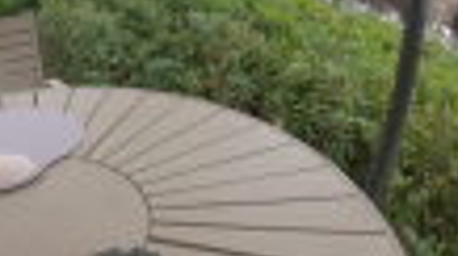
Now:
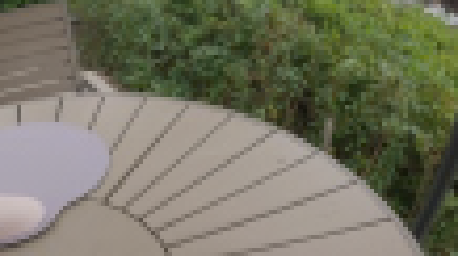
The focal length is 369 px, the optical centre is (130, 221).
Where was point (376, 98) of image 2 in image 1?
[323, 97]
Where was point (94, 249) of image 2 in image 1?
[80, 189]
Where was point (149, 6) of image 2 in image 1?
[105, 22]
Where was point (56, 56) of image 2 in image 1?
[24, 64]
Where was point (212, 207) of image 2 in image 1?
[175, 159]
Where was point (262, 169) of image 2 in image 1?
[215, 134]
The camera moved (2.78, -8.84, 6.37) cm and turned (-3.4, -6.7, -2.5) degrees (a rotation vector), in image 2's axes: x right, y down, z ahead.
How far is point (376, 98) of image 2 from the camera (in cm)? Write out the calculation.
Match in image 1: (323, 97)
Lens distortion: too large to triangulate
Depth by eye ≈ 119.8 cm
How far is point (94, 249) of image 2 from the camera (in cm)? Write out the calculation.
Match in image 1: (80, 189)
Lens distortion: small
Without the rotation = (80, 189) rotated by (3.4, 6.7, 2.5) degrees = (125, 166)
Shift in y = 166 − 249 = -83 px
Pixels from centre = 166 − 221 = -55 px
Depth = (focal length × move down − pixels from centre × move ahead) / shift = (369 × (-8.84) − (-55) × 6.37) / (-83) = (-3261.96 − (-350.35)) / (-83) = -2911.61 / (-83) = 35.1 cm
